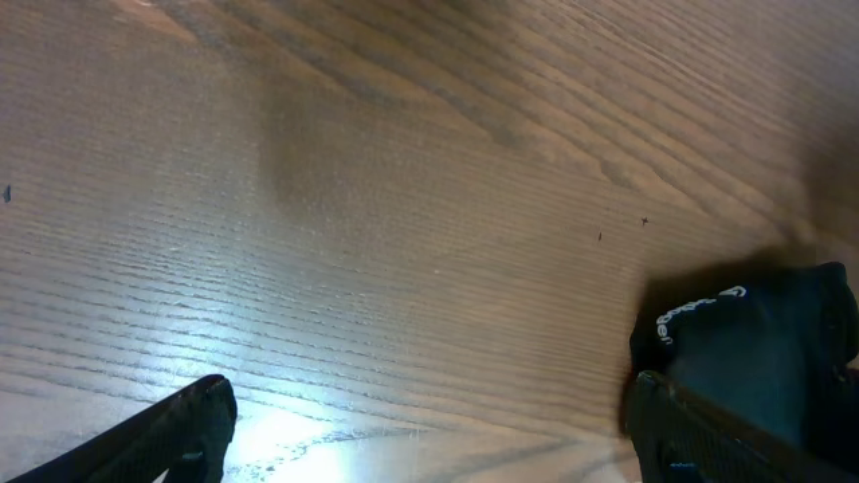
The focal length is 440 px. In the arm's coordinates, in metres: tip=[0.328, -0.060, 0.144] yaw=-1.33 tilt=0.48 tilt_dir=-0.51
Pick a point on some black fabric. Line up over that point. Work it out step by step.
Black fabric: at (756, 344)
Spot straight below the gripper: (336, 272)
Gap right in the image ~ 0.269 m
Gap up in the image ~ -0.055 m
Image right, in the arm's axes = (cos(yaw), sin(yaw)) = (cos(-1.33), sin(-1.33)) = (0.238, -0.971)
Image up, in the arm's axes = (-sin(yaw), cos(yaw)) = (0.971, 0.238)
Move = gap right * image right + gap up * image up = 0.269 * (0.238, -0.971) + (-0.055) * (0.971, 0.238) = (0.011, -0.274) m
New position = tip + move = (0.328, -0.060) + (0.011, -0.274) = (0.339, -0.334) m
Distance to move = sqrt(0.011**2 + (-0.274)**2) = 0.274 m
Lined up already (within 0.02 m)? 0.274 >= 0.02, so no
